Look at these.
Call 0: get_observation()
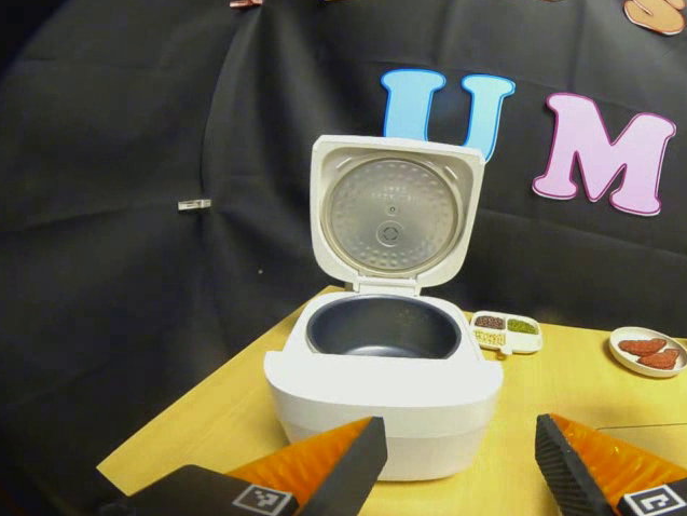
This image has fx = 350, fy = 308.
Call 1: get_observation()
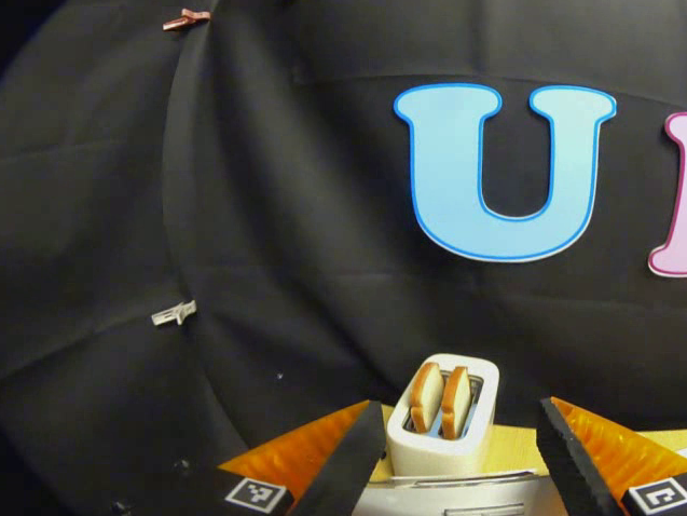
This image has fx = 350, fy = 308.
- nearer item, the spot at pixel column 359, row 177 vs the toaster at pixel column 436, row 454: the toaster at pixel column 436, row 454
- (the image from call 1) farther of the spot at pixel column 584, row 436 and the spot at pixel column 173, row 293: the spot at pixel column 173, row 293
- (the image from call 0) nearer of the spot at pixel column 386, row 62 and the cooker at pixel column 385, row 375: the cooker at pixel column 385, row 375
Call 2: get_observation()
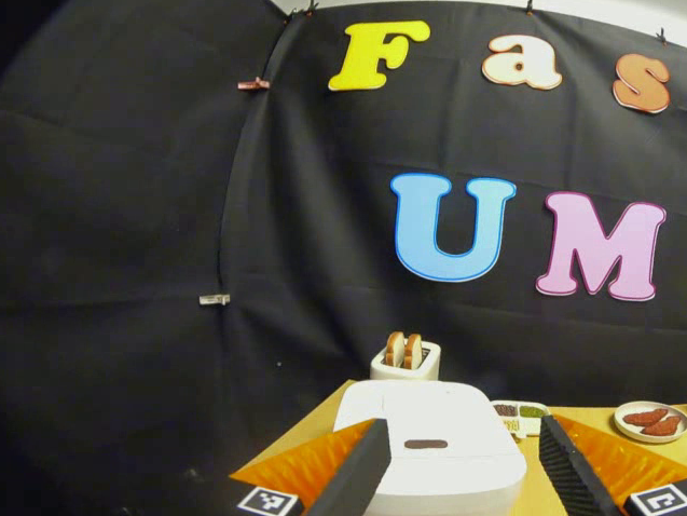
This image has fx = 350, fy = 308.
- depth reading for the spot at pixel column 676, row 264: 23 inches
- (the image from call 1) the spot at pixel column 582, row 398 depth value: 19 inches
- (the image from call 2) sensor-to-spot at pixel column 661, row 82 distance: 22 inches
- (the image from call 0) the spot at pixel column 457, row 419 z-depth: 10 inches
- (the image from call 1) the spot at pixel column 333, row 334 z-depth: 27 inches
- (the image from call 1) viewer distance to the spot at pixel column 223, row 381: 30 inches
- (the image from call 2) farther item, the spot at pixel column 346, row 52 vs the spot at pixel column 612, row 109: the spot at pixel column 346, row 52
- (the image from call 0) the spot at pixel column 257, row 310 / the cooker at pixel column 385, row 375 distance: 34 inches
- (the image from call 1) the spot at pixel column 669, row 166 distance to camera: 13 inches
